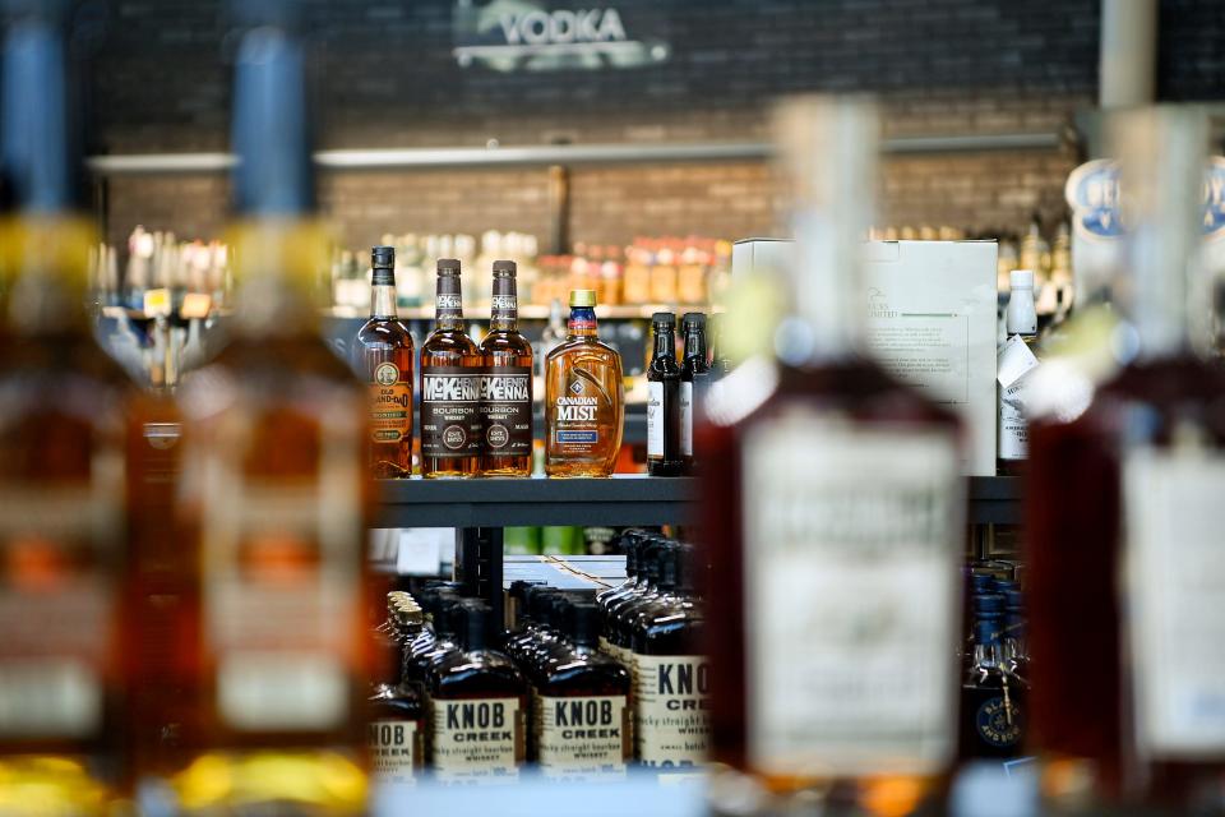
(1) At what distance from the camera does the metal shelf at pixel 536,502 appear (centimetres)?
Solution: Roughly 273.3 centimetres from the viewpoint.
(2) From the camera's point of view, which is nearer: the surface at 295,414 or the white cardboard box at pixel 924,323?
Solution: The surface at 295,414 is closest.
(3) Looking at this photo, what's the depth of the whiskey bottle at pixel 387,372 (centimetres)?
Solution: Somewhere near 295.0 centimetres.
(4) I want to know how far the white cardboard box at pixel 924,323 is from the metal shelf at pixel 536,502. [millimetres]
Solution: roughly 533 millimetres
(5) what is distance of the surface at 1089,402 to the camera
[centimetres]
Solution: About 160.9 centimetres.
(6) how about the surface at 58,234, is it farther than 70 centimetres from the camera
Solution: Yes.
